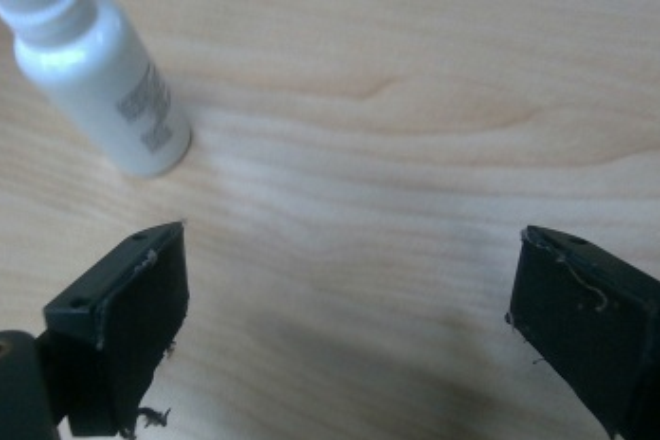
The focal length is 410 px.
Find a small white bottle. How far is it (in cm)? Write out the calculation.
Location: (103, 86)
Edges: (53, 102), (144, 48)
Size in pixels = √((144 − 53)² + (102 − 48)²) = 106 px
Real size ≈ 2.8 cm
Distance from the camera = focal length × real size / size in pixels = 410 × 2.8 / 106 = 10.8 cm
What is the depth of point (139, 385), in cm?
7.5
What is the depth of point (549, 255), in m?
0.08
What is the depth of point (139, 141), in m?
0.13
